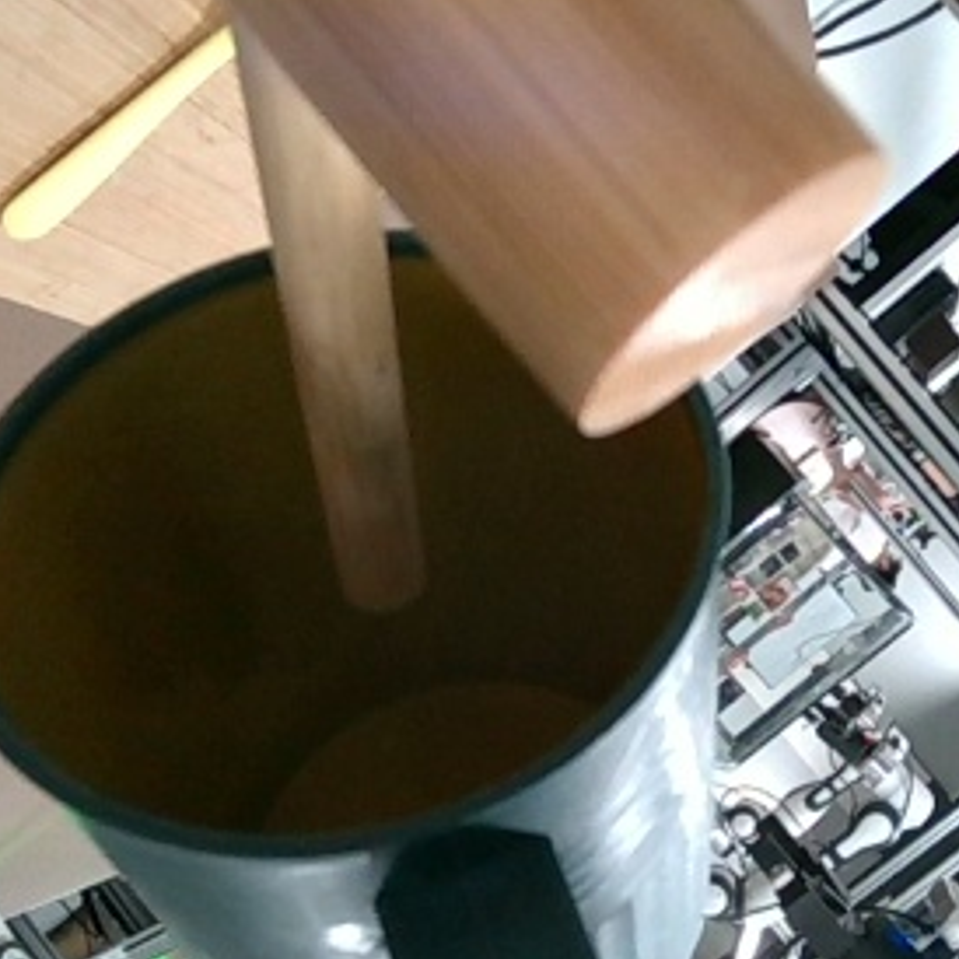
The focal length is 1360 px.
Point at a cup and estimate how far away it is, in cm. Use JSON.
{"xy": [253, 743], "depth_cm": 19.0}
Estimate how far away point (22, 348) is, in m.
0.592
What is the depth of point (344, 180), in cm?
11.4
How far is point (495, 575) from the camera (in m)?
0.196
